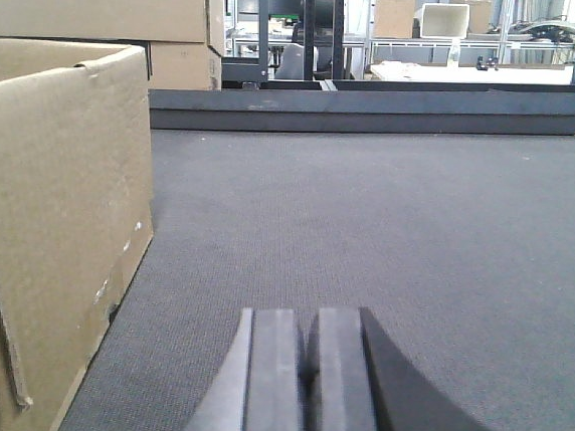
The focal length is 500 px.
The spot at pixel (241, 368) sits 9.5 cm from the camera.
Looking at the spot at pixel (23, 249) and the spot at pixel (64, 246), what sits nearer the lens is the spot at pixel (23, 249).
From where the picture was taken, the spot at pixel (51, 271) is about 27.5 cm away.
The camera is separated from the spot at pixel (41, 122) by 25.4 cm.
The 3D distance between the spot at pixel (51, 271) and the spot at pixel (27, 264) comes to 2.9 cm.
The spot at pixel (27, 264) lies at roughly 24.6 cm from the camera.
